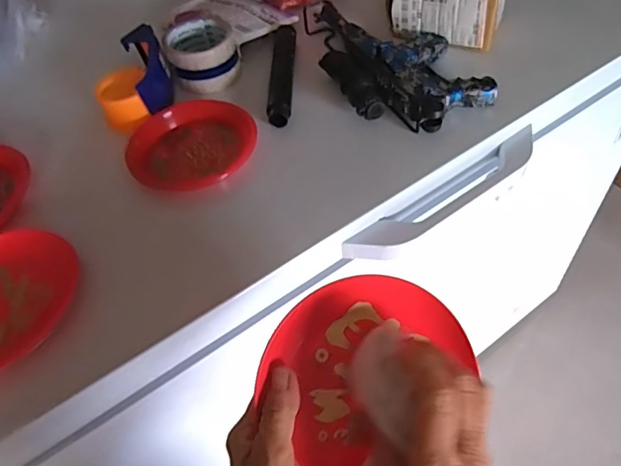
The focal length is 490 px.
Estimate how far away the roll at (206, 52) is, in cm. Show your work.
Edges: (201, 10), (201, 94)
Real span ≈ 11.2 cm
Span in the image = 94 − 10 = 84 px
Depth = focal length × real span / span in the image = 490 × 11.2 / 84 = 65.3 cm
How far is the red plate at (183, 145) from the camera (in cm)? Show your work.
Edges: (132, 175), (251, 115)
Real span ≈ 15.5 cm
Span in the image = √((251 − 132)² + (175 − 115)²) = 133 px
Depth = focal length × real span / span in the image = 490 × 15.5 / 133 = 57.1 cm
